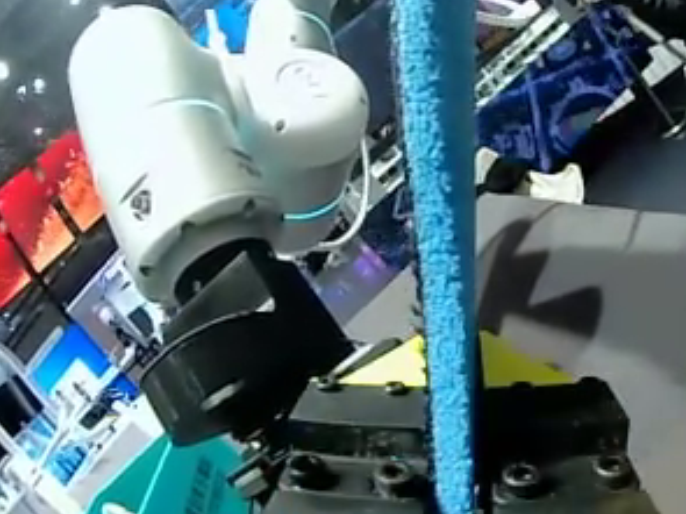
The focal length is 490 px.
Question: The surface at 170,240 — depth? (in m)
Answer: ~0.23 m

Question: What's the z-distance of the surface at 638,61 from the camera? (in m)
Answer: ~2.13 m

Question: Which is the more faraway one, the surface at 510,108 or the surface at 205,161?
Answer: the surface at 510,108

Question: Kindly provide the distance between the surface at 115,317 and the surface at 608,80. (in m)
Answer: ~6.49 m

